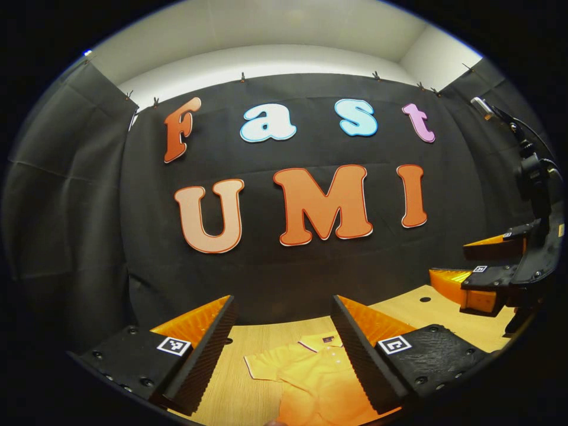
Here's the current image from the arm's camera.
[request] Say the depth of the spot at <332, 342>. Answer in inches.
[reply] 19.0 in from the camera.
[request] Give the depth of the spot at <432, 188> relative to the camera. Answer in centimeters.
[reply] It's 78.3 cm away.
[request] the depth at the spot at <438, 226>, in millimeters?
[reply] Its depth is about 777 mm.
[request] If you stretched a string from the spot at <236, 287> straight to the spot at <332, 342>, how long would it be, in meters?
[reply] My estimate is 0.456 m.
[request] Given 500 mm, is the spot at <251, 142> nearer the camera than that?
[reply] no
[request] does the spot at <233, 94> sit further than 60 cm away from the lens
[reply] yes
